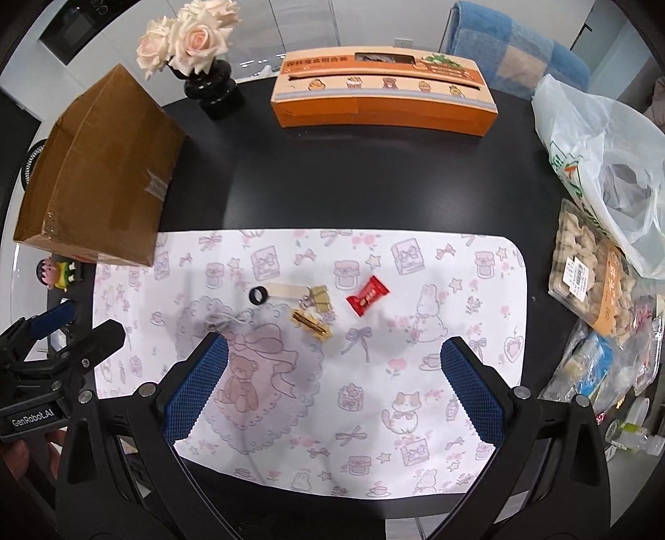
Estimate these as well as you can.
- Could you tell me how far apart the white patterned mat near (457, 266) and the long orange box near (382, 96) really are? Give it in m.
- 0.259 metres
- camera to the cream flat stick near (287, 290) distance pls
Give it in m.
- 0.328 metres
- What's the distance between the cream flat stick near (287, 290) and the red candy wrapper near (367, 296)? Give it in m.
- 0.103 metres
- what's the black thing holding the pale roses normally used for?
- holding flowers
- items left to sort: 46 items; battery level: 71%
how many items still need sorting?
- 46 items
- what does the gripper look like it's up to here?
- it looks like it's about to pick up one of the small items on the mat.
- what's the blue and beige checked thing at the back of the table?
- it looks like a folded towel or blanket draped over something.
